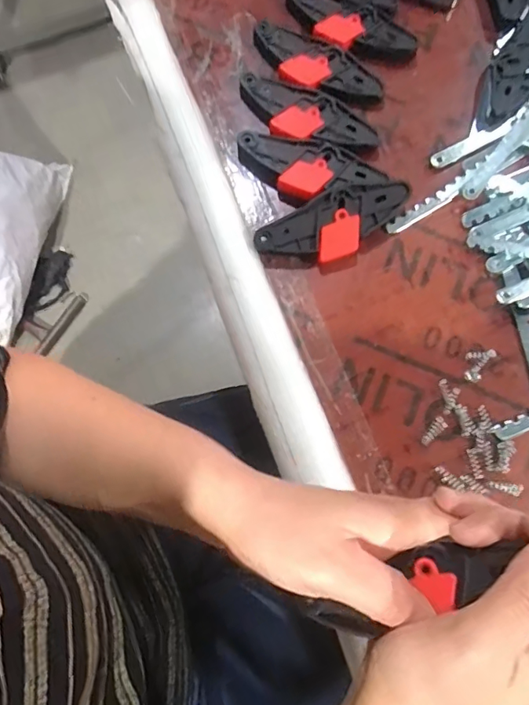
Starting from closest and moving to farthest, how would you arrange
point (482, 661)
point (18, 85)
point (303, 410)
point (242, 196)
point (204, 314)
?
point (482, 661) → point (303, 410) → point (242, 196) → point (204, 314) → point (18, 85)

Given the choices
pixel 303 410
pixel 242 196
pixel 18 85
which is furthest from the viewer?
pixel 18 85

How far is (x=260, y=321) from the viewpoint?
1.199ft

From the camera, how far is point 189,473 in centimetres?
24.6

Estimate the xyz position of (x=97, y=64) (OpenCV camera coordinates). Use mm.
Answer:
(-432, -746, 1273)

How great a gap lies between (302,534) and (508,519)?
0.312 feet

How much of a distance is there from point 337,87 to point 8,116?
3.761 ft

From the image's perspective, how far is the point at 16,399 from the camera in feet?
0.95

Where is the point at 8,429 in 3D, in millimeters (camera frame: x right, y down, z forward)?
(-147, 44, 282)

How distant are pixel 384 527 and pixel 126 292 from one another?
989 mm

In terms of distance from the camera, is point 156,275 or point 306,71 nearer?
point 306,71

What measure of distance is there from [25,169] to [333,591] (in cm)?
114.5

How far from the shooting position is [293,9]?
43.6 cm

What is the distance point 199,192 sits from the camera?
398 mm

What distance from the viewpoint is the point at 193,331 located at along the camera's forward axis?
1.08 m

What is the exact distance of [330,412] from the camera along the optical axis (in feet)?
1.18

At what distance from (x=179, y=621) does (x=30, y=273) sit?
89.4cm

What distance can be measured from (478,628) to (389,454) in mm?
163

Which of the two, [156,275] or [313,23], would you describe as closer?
[313,23]

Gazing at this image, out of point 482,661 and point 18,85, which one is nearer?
point 482,661

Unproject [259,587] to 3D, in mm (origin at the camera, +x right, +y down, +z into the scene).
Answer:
(-5, 239, 498)

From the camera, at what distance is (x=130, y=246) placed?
113.6cm

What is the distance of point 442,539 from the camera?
0.772ft
